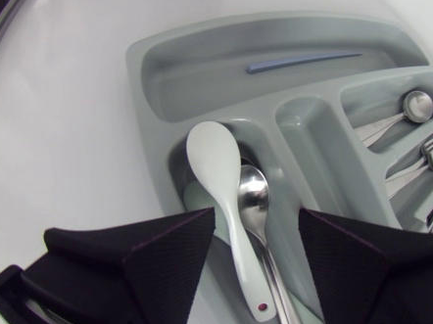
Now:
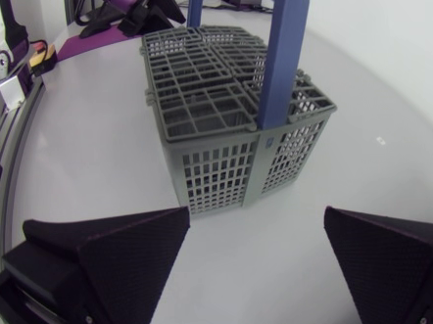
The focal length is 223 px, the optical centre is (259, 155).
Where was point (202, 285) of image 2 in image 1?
[130, 7]
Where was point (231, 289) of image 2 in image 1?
[150, 8]
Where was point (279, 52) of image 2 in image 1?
out of view
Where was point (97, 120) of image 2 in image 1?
out of view
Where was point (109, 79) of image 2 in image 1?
out of view
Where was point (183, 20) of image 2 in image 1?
out of view
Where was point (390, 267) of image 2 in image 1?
on the gripper
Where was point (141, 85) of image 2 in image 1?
out of view
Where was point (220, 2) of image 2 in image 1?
out of view
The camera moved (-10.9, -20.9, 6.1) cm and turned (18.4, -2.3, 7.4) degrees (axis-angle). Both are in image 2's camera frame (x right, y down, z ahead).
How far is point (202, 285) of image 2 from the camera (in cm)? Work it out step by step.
Same point in image 1: (130, 7)
Lens distortion: too large to triangulate
Estimated depth ≈ 17.8 cm
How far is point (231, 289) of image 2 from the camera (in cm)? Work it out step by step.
Same point in image 1: (150, 8)
Lens distortion: too large to triangulate
Estimated depth ≈ 18.1 cm
